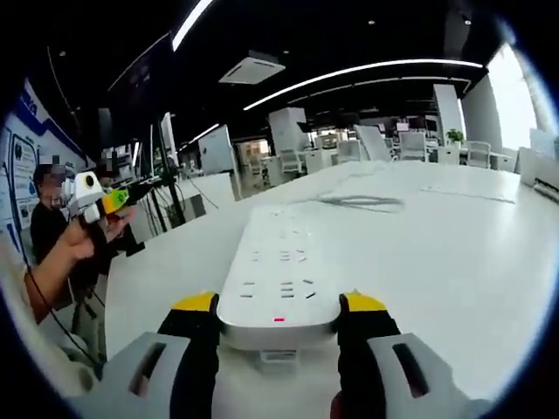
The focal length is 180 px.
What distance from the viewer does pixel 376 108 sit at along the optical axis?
14.378ft

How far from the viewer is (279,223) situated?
0.661 feet

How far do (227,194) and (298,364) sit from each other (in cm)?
206.1

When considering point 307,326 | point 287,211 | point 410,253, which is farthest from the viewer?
point 287,211

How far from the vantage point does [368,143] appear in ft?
3.81

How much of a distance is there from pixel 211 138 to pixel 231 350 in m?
2.74

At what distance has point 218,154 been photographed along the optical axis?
237.0 centimetres

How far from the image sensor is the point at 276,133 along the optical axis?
5.28 meters

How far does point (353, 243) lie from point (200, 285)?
0.604 feet

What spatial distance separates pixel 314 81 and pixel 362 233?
193.16 inches

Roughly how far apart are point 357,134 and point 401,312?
131.0 cm

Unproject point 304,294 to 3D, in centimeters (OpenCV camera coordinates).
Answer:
(1.5, 4.8, 9.8)

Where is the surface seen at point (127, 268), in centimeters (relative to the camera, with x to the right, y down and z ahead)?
(-26.3, 9.8, 22.9)

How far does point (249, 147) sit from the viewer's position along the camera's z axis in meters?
5.12

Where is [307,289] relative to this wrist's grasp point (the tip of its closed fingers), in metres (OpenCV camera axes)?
(0.005, -0.009, -0.025)

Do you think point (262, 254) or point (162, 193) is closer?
point (262, 254)

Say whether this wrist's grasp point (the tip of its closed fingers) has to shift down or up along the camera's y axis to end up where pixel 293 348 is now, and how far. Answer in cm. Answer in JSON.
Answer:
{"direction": "down", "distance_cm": 2.0}

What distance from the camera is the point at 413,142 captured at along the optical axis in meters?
2.15

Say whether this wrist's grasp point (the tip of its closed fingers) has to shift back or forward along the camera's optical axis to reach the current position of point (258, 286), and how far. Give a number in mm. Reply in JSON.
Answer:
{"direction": "back", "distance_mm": 21}

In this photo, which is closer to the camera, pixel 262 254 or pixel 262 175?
pixel 262 254

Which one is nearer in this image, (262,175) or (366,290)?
(366,290)

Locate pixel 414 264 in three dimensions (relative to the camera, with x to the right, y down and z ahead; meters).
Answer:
(0.135, 0.053, 0.141)

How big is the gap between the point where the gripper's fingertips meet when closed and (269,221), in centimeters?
9.3

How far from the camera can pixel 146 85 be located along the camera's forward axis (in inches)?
21.83

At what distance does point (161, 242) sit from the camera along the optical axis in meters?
0.32

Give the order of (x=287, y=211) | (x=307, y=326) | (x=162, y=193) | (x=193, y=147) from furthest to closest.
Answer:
(x=193, y=147), (x=162, y=193), (x=287, y=211), (x=307, y=326)

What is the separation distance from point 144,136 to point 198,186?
862 millimetres
